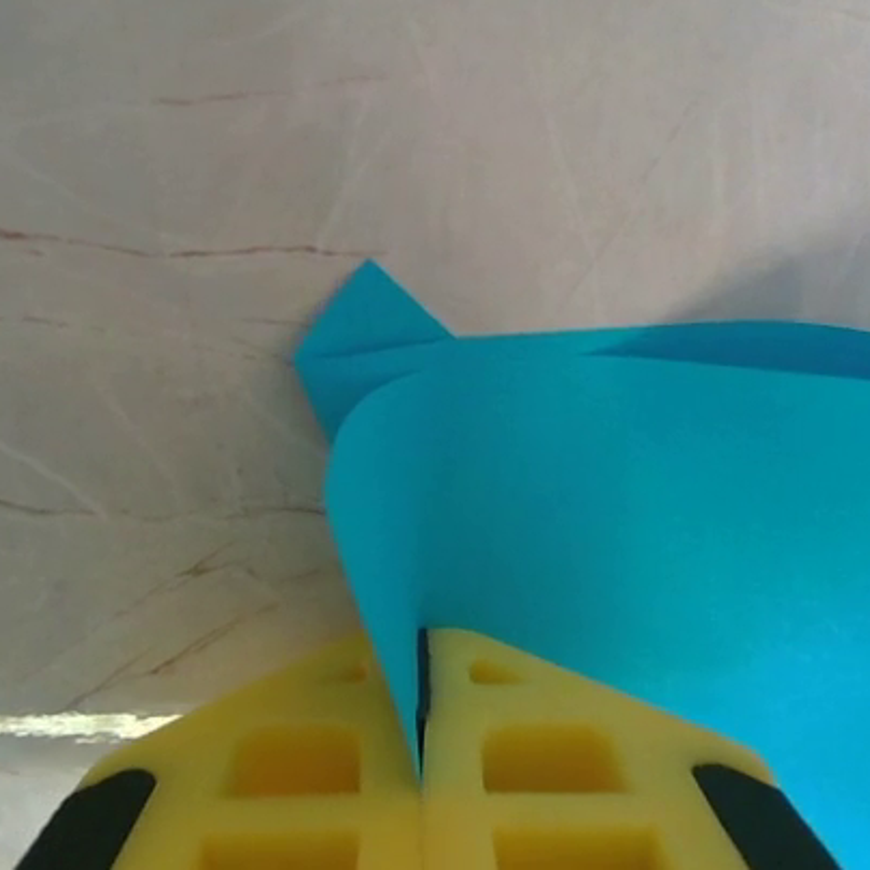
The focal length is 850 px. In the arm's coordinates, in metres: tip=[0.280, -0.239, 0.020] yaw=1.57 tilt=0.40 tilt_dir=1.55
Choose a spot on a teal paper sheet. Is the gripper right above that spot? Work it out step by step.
Teal paper sheet: pixel (780, 530)
Going straight down, the gripper lands at: (408, 656)
Gap right in the image ≈ 0.037 m
Gap up in the image ≈ 0.016 m
Image right, in the arm's axes = (cos(yaw), sin(yaw)) = (cos(1.57), sin(1.57)) = (0.001, 1.000)
Image up, in the arm's axes = (-sin(yaw), cos(yaw)) = (-1.000, 0.001)
Move = gap right · image right + gap up · image up = 0.037 · (0.001, 1.000) + 0.016 · (-1.000, 0.001) = (-0.016, 0.037) m
Goal = tip + move = (0.280, -0.239) + (-0.016, 0.037) = (0.264, -0.202) m
Distance to move = √((-0.016)² + 0.037²) = 0.040 m
Lined up (within 0.02 m)? 0.040 ≥ 0.02, so no
